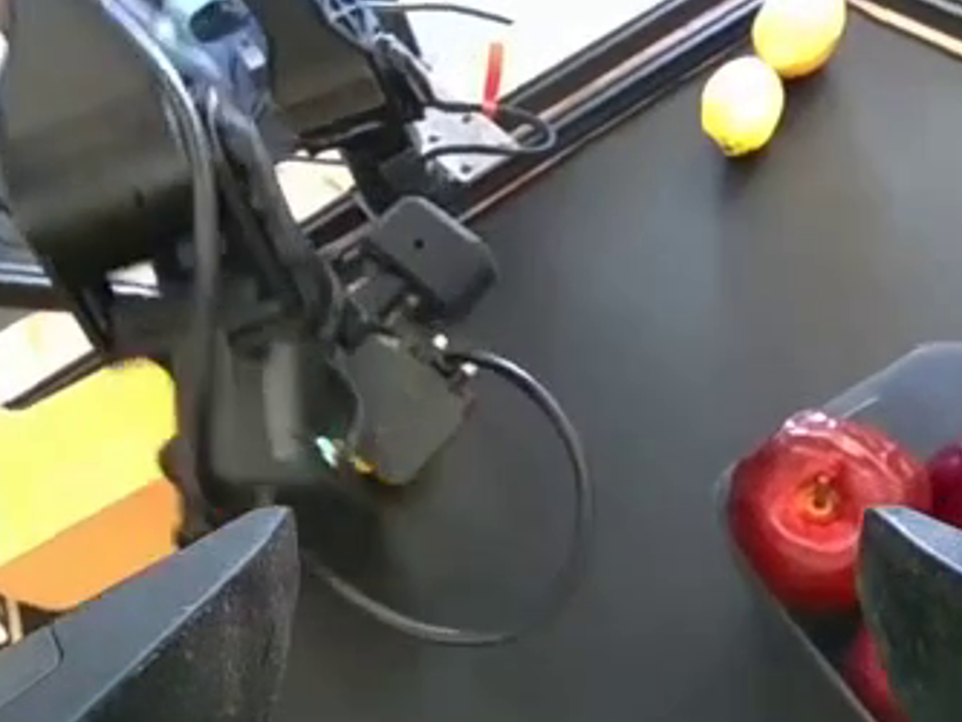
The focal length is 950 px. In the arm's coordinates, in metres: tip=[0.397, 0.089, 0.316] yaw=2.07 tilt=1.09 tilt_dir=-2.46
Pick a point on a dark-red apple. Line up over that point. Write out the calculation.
Dark-red apple: pixel (827, 472)
Where the gripper would land: below the picture
Gap right in the picture: about 0.036 m
Gap up in the picture: about 0.147 m
Picture right, in the arm's axes = (cos(yaw), sin(yaw)) = (cos(2.07), sin(2.07)) = (-0.479, 0.878)
Picture up, in the arm's axes = (-sin(yaw), cos(yaw)) = (-0.878, -0.479)
Move = gap right * picture right + gap up * picture up = 0.036 * (-0.479, 0.878) + 0.147 * (-0.878, -0.479) = (-0.146, -0.039) m
Target = tip + move = (0.397, 0.089) + (-0.146, -0.039) = (0.251, 0.050) m
Distance to move = sqrt((-0.146)^2 + (-0.039)^2) = 0.151 m
Lined up to begin with (within 0.02 m)? 0.151 >= 0.02, so no
